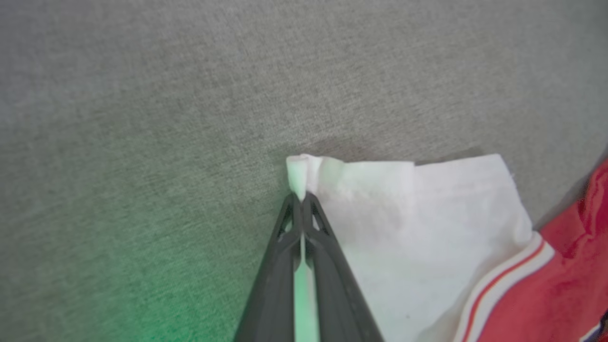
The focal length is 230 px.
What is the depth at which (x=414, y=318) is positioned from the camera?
12.3cm

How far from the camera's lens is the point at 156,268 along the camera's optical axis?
10.0 cm

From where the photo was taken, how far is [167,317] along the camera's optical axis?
0.100 m

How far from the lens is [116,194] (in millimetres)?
96

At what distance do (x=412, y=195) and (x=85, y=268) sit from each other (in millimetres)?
155

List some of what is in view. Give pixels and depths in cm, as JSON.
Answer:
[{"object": "white sleeve", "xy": [418, 228], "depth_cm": 12.6}]

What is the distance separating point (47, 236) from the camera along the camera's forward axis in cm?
8.8

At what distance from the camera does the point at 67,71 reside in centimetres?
9.3

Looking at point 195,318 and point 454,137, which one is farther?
point 454,137

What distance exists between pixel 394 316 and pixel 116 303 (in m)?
0.134

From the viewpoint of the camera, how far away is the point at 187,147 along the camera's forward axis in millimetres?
106

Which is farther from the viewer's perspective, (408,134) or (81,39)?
(408,134)

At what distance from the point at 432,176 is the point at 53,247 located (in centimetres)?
18.1

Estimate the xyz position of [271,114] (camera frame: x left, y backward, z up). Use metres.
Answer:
(0.016, -0.118, 0.025)

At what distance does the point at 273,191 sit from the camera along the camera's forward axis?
4.58 inches

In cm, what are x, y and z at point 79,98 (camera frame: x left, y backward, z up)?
(9.4, -9.4, 2.7)

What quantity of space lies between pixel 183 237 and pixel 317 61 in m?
0.112
